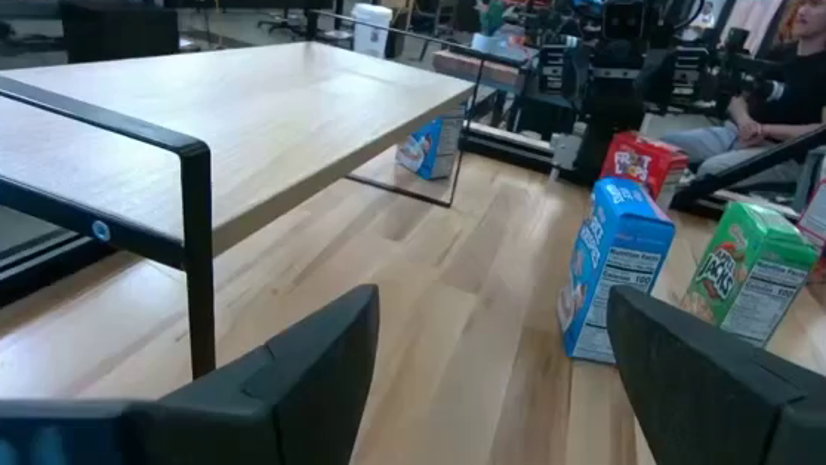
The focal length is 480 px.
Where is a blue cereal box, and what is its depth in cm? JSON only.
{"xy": [625, 234], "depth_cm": 31.9}
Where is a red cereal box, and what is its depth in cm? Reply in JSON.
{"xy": [646, 160], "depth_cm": 52.0}
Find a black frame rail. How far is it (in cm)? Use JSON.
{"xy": [184, 255], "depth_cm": 15.1}
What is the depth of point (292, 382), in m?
0.063
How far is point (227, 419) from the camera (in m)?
0.049
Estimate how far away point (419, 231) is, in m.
0.505
